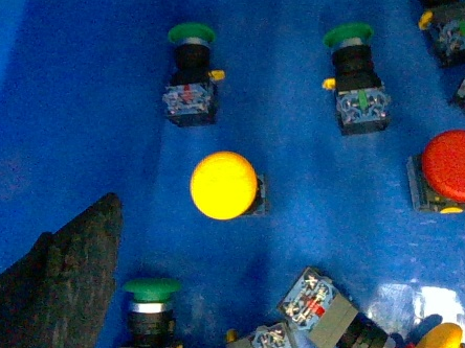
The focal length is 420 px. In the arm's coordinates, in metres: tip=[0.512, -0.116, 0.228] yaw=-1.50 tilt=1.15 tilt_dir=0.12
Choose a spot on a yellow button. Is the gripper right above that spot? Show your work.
Yellow button: at (225, 185)
Spot straight below the gripper: (290, 323)
Error right in the image ≈ -0.032 m
Error up in the image ≈ 0.059 m
Image right, in the arm's axes = (cos(yaw), sin(yaw)) = (cos(-1.50), sin(-1.50)) = (0.071, -0.997)
Image up, in the arm's axes = (-sin(yaw), cos(yaw)) = (0.997, 0.071)
Move = error right · image right + error up · image up = -0.032 · (0.071, -0.997) + 0.059 · (0.997, 0.071) = (0.057, 0.036) m
New position = tip + move = (0.512, -0.116) + (0.057, 0.036) = (0.569, -0.080) m
Distance to move = √(0.057² + 0.036²) = 0.067 m
Lined up (within 0.02 m)? 0.067 ≥ 0.02, so no
